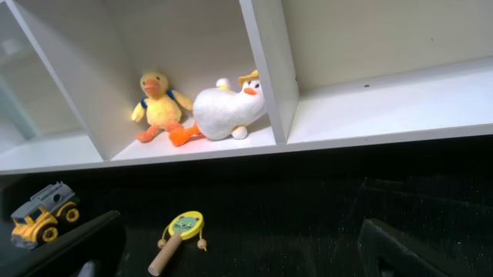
the small yellow rattle drum near (186, 226) left/right of gripper: left
remaining stroke from the gripper tips to the white goose plush near (226, 110) (centimetres): 25.4
the white goose plush near (226, 110) lateral displacement from the fingertips (centimetres; positive means right): -3.0
gripper advance needed to reach the yellow duck plush near (159, 105) (centimetres): 36.8
the small yellow rattle drum near (186, 226) forward separation from the gripper tips along the gripper's pointing direction (centimetres): 17.1
required lateral move for the yellow duck plush near (159, 105): left
Vertical direction from the gripper axis to the small yellow rattle drum near (186, 226) in wrist view: down
